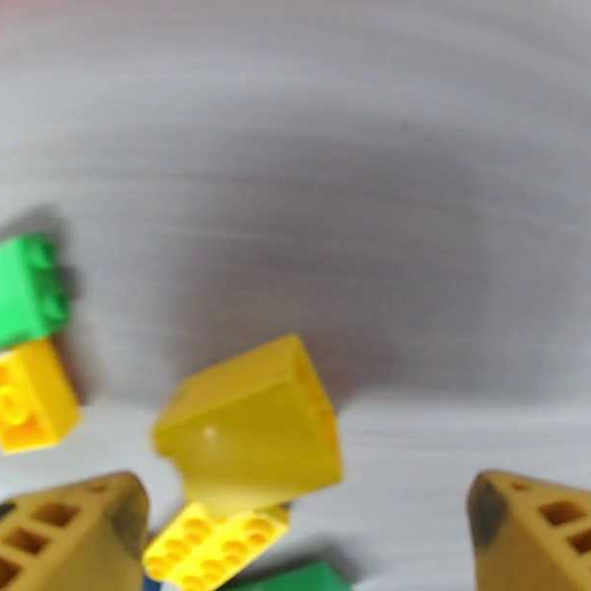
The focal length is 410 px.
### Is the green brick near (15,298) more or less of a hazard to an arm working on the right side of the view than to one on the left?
less

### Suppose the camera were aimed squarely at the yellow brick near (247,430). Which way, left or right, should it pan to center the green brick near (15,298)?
left

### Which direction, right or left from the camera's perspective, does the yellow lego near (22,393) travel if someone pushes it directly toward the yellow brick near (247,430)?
right

